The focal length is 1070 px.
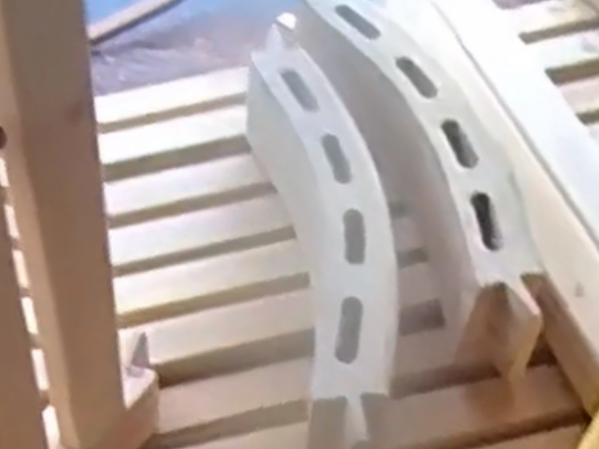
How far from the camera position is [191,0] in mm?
2492

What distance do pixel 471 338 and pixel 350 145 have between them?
0.146 meters

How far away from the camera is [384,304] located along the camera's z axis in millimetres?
653

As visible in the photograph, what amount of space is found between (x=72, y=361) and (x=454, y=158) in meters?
0.310

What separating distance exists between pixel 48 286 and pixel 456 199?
12.14 inches

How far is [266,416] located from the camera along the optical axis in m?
0.703

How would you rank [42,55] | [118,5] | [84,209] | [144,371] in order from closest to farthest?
[42,55], [84,209], [144,371], [118,5]

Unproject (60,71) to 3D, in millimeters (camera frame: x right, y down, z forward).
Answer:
(-92, -60, 407)

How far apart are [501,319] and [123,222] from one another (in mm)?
266

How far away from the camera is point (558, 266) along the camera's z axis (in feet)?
2.429

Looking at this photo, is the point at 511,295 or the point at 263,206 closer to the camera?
the point at 511,295

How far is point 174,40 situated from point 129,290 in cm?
174.6

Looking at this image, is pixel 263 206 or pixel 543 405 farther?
pixel 263 206

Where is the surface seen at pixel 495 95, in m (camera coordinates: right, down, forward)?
(0.135, -0.092, 0.811)

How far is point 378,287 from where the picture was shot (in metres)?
0.663

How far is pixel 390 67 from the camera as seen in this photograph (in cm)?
78.6

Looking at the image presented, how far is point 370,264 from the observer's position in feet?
2.208

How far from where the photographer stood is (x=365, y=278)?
2.190 feet

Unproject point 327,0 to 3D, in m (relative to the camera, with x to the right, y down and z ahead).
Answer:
(0.019, -0.169, 0.834)

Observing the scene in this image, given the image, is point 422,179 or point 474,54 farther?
point 474,54

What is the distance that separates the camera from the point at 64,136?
17.17 inches

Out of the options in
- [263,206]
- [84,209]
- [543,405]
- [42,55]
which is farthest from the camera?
[263,206]

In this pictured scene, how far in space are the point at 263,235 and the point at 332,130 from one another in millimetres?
104
